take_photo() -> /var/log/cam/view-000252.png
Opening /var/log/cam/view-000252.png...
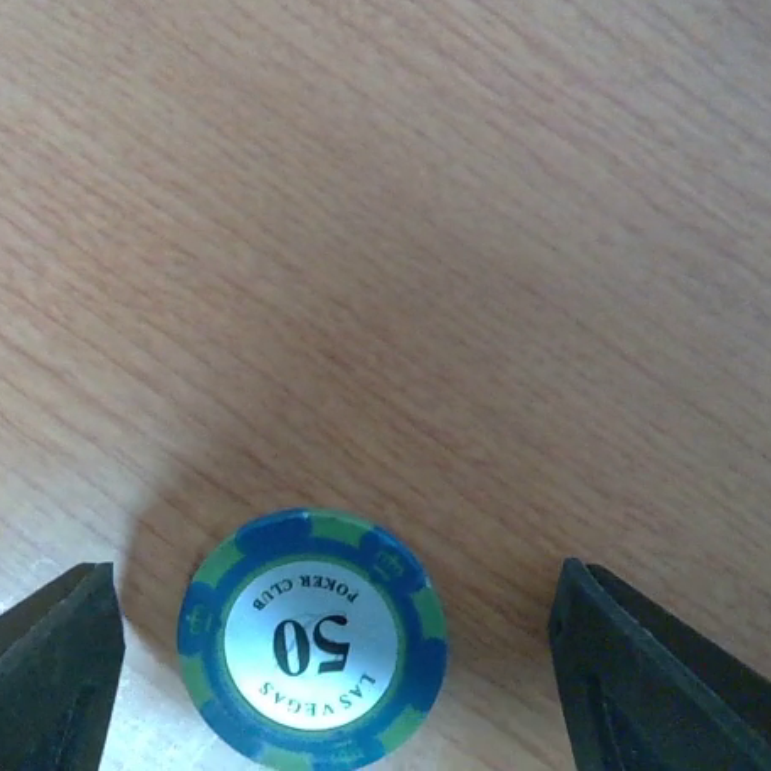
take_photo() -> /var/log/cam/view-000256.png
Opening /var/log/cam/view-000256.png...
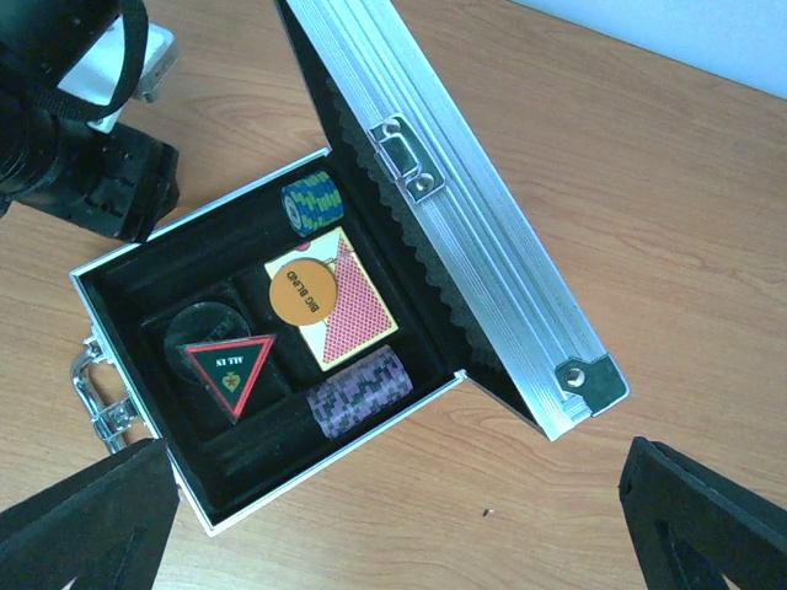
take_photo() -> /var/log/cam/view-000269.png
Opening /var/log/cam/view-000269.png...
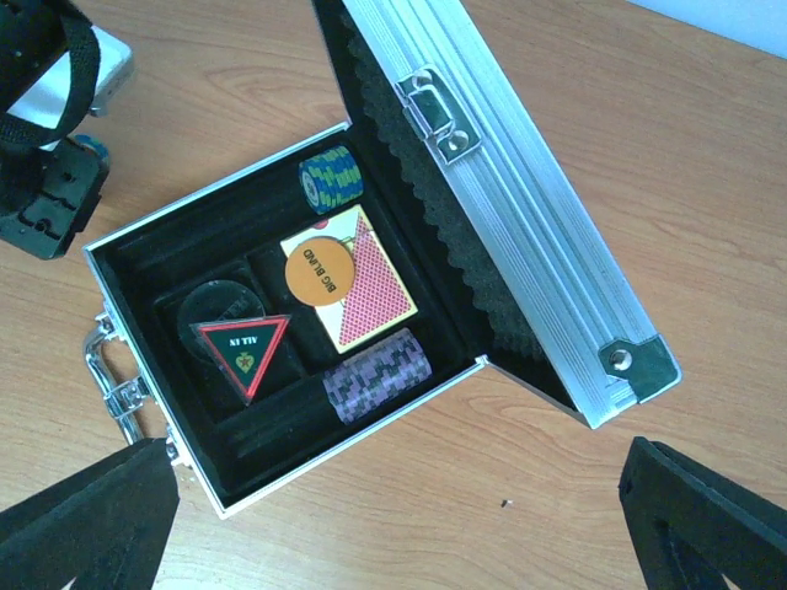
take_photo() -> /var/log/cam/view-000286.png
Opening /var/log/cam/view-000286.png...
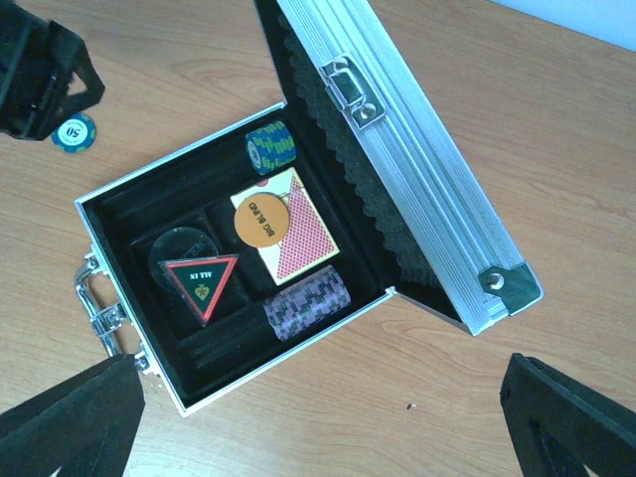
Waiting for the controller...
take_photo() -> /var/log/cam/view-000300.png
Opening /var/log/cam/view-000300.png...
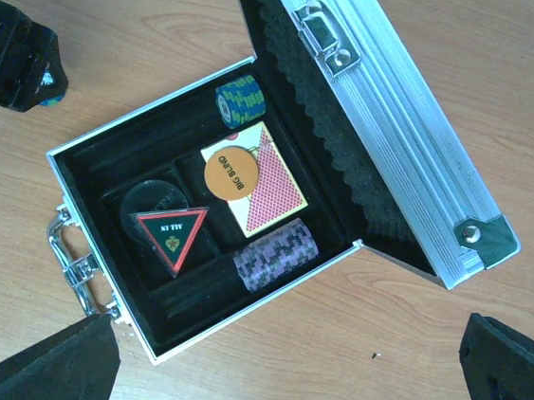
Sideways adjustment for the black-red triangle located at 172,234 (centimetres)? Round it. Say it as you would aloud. Left by eleven centimetres
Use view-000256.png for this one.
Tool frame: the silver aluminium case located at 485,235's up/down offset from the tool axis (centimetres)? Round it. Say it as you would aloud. Up by two centimetres
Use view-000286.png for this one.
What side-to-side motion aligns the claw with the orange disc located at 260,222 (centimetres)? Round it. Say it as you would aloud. Left by six centimetres
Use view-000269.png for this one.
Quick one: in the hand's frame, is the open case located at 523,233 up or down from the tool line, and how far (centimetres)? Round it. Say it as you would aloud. Up by three centimetres
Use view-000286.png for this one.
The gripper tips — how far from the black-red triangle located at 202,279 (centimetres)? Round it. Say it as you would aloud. Twenty-seven centimetres
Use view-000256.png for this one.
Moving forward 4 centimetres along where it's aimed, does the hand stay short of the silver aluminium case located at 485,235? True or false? True
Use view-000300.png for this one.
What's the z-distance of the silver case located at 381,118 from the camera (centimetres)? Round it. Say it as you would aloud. Thirteen centimetres
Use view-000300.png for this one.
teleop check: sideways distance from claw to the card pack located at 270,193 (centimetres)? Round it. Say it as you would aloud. Left by two centimetres
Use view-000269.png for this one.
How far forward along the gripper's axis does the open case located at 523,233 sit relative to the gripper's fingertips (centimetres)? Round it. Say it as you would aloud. Six centimetres
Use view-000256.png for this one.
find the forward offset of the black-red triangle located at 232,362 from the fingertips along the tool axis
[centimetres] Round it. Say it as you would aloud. Twenty-two centimetres
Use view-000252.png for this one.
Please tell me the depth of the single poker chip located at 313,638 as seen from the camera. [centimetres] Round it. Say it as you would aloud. Ten centimetres
